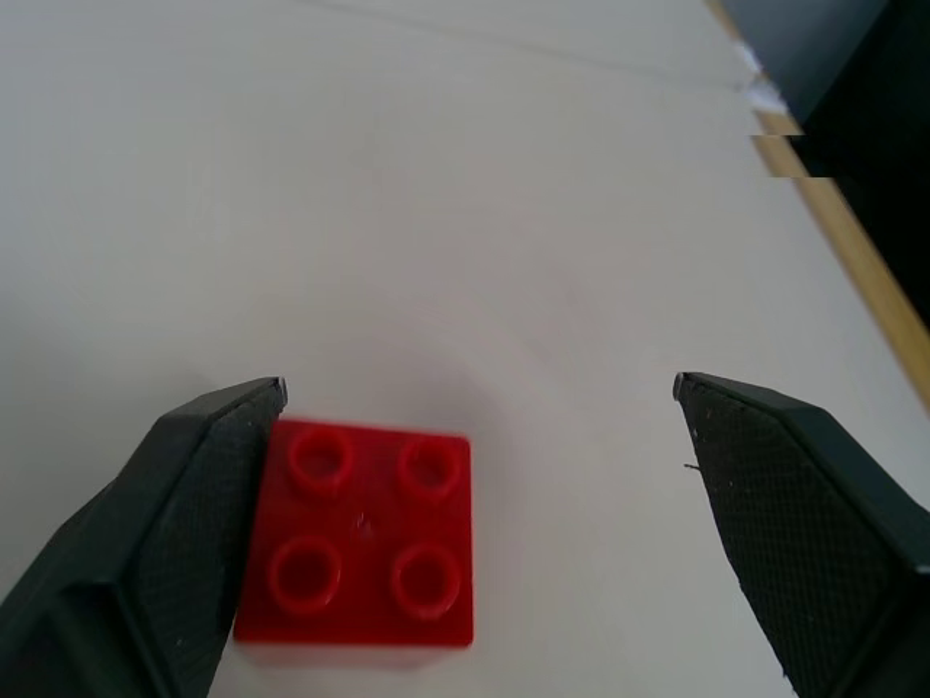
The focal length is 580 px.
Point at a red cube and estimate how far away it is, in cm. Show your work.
Location: (365, 534)
Edge pixels: (353, 646), (358, 427)
Span in the image = √((358 - 353)² + (646 - 427)²) = 219 px
Actual span ≈ 3.3 cm
Distance from the camera = focal length · actual span / span in the image = 580 · 3.3 / 219 = 8.7 cm
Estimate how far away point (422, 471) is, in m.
0.10
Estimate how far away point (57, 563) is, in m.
0.06
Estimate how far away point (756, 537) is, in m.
0.08
